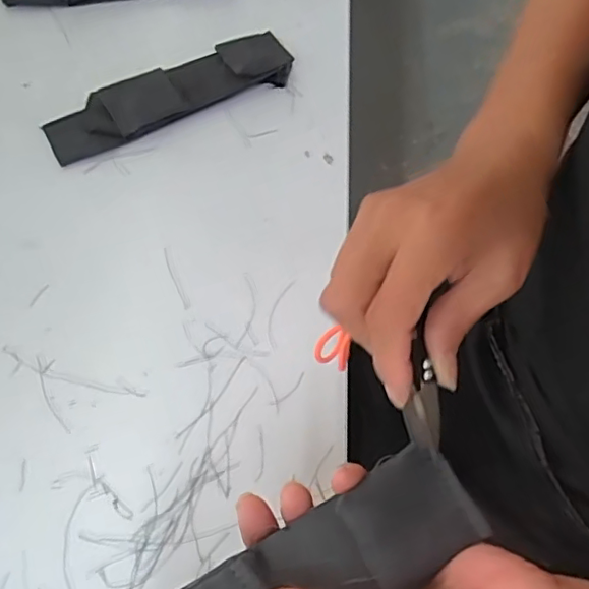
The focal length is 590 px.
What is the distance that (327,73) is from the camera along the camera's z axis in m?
0.483

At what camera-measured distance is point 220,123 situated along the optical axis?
0.461 meters

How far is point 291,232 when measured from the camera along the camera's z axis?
430mm

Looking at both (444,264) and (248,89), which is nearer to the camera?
(444,264)

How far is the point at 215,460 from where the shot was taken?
0.363m

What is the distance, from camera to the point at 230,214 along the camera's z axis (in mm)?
434

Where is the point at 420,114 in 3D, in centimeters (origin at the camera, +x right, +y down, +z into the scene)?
(30.7, -44.2, 146.6)

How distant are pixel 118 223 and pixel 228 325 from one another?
113 millimetres

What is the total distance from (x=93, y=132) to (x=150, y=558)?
0.993ft

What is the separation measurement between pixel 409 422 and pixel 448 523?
0.137 ft

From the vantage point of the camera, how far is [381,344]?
236 mm

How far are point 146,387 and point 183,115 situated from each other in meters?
0.212

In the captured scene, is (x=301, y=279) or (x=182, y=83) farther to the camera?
(x=182, y=83)

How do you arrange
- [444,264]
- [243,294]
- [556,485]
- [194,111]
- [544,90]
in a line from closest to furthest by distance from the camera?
[444,264] < [544,90] < [556,485] < [243,294] < [194,111]

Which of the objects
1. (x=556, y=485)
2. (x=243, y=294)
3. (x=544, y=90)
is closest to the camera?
(x=544, y=90)

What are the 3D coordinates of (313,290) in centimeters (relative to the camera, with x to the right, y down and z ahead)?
(1.3, -0.3, 41.0)

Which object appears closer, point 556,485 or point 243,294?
point 556,485

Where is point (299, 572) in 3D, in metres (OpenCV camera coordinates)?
(0.002, 0.109, 0.232)

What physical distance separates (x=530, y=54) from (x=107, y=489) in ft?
1.097

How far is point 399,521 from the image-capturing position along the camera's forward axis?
0.756 ft

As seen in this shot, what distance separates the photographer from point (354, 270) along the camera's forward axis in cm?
23.9

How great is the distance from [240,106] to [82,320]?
0.208m

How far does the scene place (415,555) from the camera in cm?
22.7
